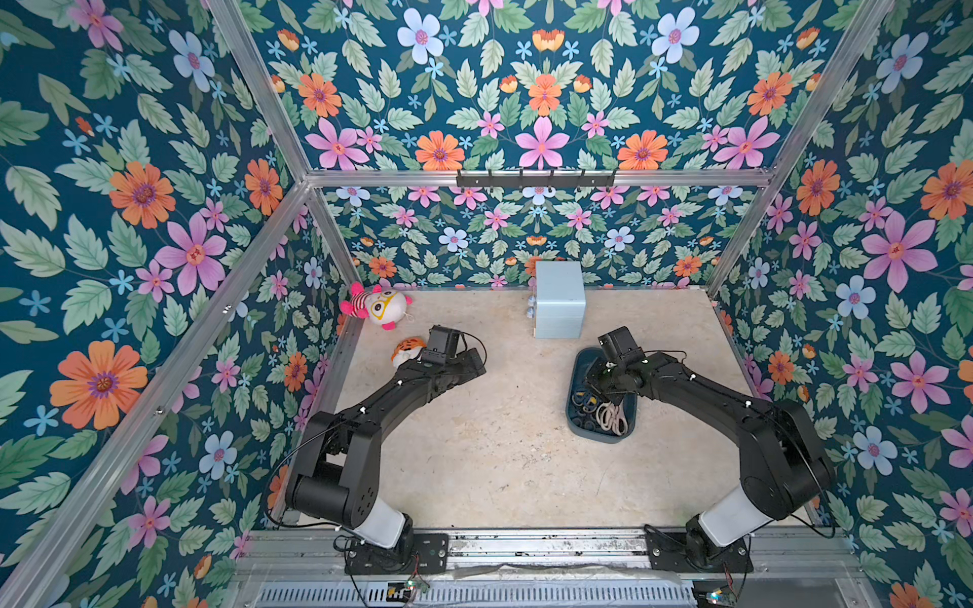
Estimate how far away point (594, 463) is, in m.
0.87
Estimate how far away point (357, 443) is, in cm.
45.5
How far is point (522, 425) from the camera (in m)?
0.93
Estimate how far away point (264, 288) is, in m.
0.84
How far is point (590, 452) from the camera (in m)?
0.89
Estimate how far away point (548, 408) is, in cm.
96.3
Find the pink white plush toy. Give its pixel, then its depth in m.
(386, 308), 1.088 m
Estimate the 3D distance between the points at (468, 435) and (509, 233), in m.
0.59
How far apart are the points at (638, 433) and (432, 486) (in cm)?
51.1
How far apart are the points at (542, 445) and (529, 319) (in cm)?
39.1
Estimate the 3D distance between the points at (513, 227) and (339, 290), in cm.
58.7
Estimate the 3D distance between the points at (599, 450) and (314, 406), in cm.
77.3
